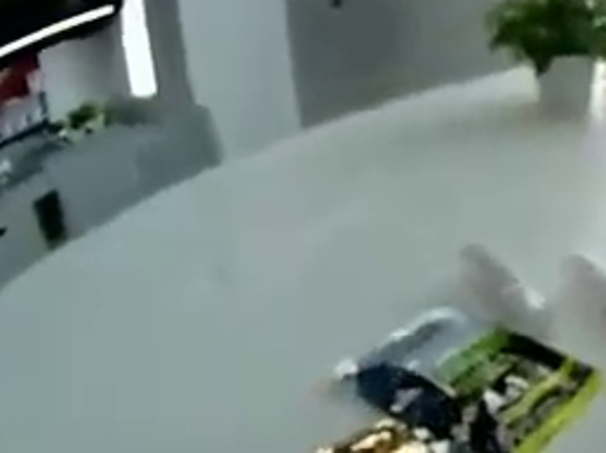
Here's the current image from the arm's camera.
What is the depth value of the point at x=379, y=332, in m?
It's about 0.395 meters away.
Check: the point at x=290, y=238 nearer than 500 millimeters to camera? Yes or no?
No
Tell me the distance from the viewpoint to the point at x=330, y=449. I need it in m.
Approximately 0.294 meters.
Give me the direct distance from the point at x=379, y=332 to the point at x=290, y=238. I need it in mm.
~260 millimeters
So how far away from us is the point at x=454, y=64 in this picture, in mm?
2774 millimeters.
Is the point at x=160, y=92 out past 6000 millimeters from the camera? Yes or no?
No
